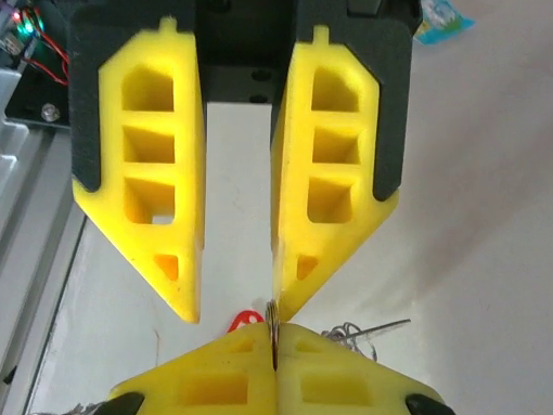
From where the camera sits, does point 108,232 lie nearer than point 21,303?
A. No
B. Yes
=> B. Yes
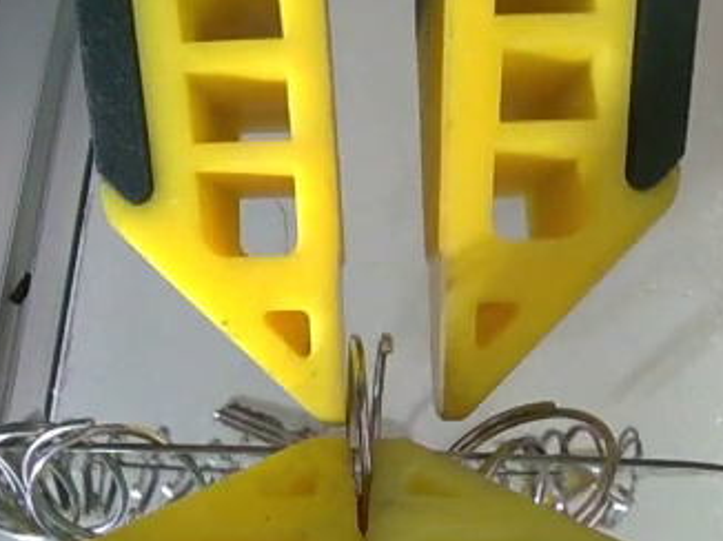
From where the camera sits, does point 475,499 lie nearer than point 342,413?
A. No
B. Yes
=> B. Yes
